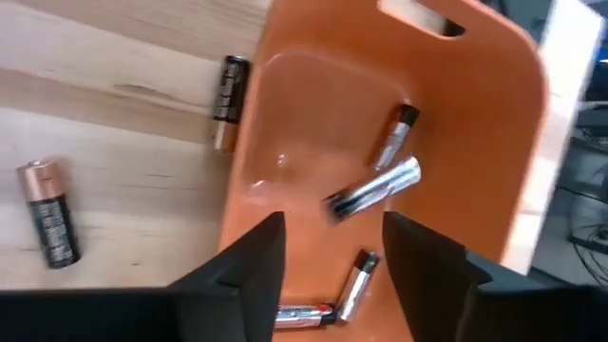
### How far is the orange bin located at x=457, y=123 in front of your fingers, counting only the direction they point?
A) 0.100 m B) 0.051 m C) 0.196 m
A

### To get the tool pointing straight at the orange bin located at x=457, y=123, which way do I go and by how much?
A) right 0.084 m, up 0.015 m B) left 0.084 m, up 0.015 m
A

